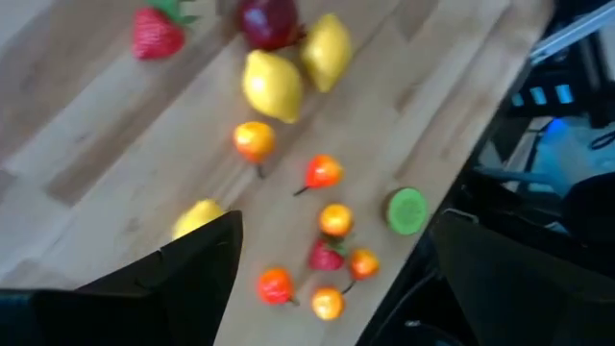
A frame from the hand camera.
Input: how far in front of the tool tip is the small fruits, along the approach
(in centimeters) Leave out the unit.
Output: 16.7
